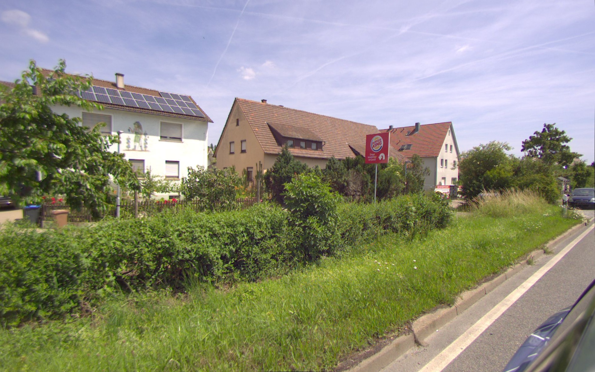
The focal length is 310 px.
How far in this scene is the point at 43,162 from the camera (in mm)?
5176

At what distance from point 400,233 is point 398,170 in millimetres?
21887

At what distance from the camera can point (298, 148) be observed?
31.8 m

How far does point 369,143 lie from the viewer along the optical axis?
1103 cm

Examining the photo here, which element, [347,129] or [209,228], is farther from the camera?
[347,129]

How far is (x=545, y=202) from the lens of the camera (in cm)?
1715

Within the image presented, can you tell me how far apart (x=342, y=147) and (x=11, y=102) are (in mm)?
33998

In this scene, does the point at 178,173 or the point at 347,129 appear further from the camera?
the point at 347,129

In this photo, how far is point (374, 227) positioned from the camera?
28.5 feet

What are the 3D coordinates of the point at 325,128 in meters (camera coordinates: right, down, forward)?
(3.97, -6.51, 38.47)

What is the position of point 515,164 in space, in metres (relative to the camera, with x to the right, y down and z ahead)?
(17.31, -1.36, 23.97)

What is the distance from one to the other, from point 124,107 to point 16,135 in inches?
717

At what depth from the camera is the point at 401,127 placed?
5925cm

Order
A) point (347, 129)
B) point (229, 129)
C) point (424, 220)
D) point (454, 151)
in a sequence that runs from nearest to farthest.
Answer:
1. point (424, 220)
2. point (229, 129)
3. point (347, 129)
4. point (454, 151)

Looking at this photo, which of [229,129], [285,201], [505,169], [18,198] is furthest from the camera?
[229,129]

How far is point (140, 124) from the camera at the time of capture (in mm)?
22101

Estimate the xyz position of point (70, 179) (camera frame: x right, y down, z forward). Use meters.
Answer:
(-3.60, -0.05, 4.97)

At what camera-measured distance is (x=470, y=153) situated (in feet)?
84.4

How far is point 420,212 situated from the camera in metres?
10.4

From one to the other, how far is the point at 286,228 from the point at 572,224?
1004cm

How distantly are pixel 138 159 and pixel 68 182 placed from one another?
18850 mm

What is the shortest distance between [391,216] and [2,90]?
9167 millimetres
